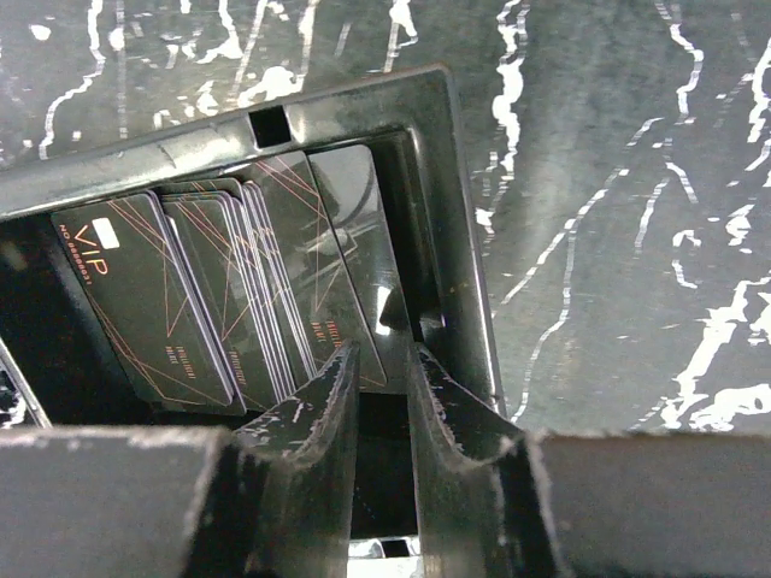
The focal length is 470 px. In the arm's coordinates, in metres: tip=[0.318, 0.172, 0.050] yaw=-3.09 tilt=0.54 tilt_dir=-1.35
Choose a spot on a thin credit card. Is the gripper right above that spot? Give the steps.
Thin credit card: at (118, 246)
Spot straight below the gripper: (388, 340)
Error right in the picture: about -0.097 m
Error up in the picture: about 0.029 m
Picture right, in the arm's axes = (cos(yaw), sin(yaw)) = (cos(-3.09), sin(-3.09)) = (-0.999, -0.052)
Picture up, in the arm's axes = (-sin(yaw), cos(yaw)) = (0.052, -0.999)
Move = error right * picture right + error up * picture up = -0.097 * (-0.999, -0.052) + 0.029 * (0.052, -0.999) = (0.098, -0.024) m
Target = tip + move = (0.318, 0.172) + (0.098, -0.024) = (0.416, 0.148) m
Length of the move = sqrt(0.098^2 + (-0.024)^2) = 0.101 m
Lined up (within 0.02 m)? 0.101 >= 0.02, so no
